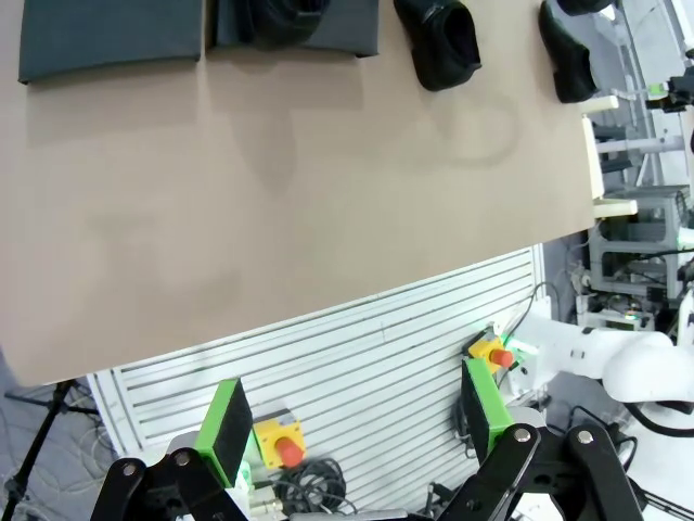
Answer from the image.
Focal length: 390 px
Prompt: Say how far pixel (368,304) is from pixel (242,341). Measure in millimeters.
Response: 242 mm

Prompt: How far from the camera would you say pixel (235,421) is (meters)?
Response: 0.121 m

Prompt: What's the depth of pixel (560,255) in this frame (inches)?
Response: 91.4 in

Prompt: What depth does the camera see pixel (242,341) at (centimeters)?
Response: 62.0 cm

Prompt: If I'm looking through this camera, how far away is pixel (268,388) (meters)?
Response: 0.645 m

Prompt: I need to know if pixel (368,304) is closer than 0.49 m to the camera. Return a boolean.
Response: False

